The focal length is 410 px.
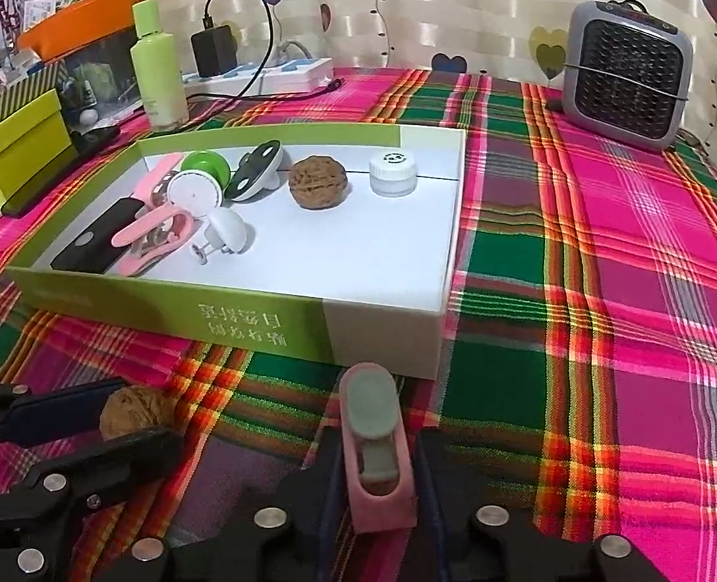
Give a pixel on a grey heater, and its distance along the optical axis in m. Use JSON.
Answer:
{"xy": [626, 76], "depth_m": 0.260}

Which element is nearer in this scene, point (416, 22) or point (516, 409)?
point (516, 409)

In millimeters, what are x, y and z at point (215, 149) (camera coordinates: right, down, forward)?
(-99, -100, 259)

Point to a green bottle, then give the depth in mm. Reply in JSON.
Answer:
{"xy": [157, 68], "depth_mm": 334}

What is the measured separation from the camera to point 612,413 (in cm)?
12.3

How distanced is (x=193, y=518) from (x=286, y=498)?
0.178ft

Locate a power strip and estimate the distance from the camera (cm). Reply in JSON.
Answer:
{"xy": [273, 73], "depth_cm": 41.0}

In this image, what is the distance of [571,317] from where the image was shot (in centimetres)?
15.6

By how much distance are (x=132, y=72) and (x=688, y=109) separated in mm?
849

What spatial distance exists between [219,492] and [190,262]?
0.126 metres

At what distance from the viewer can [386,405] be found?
111 mm

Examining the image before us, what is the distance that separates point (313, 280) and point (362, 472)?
0.329 ft

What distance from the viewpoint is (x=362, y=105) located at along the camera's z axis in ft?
1.181

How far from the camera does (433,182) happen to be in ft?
0.773

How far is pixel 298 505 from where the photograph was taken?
0.258 feet

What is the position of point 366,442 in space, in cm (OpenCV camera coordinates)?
(0.2, 4.1, 10.6)

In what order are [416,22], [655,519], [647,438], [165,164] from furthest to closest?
[416,22] → [165,164] → [647,438] → [655,519]

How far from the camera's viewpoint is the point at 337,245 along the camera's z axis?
0.656 feet

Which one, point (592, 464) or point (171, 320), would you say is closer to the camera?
point (592, 464)

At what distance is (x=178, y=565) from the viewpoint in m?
0.061

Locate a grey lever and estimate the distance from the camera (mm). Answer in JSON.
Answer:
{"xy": [376, 453], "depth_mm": 104}
